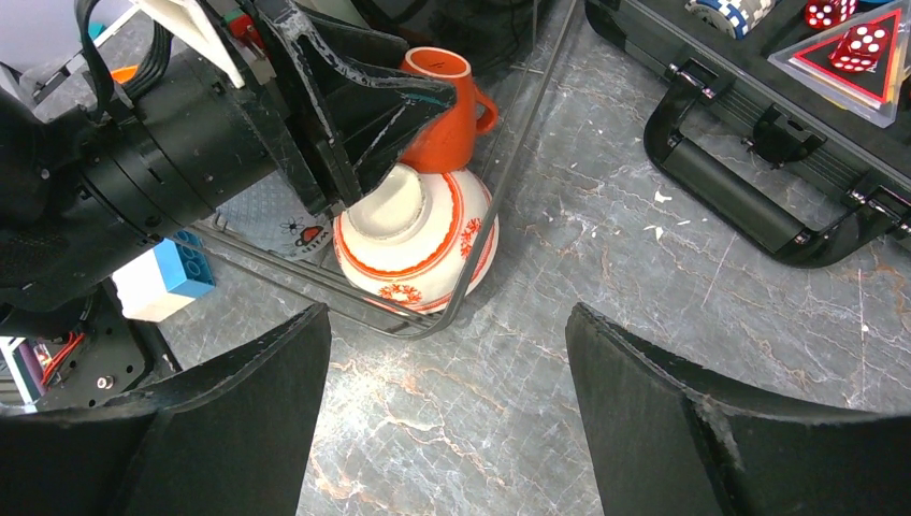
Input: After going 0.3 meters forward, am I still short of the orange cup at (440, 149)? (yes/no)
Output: No.
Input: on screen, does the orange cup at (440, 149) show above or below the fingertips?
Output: Above.
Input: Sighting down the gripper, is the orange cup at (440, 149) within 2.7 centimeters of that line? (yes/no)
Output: No.
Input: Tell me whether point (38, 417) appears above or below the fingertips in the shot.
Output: Below.
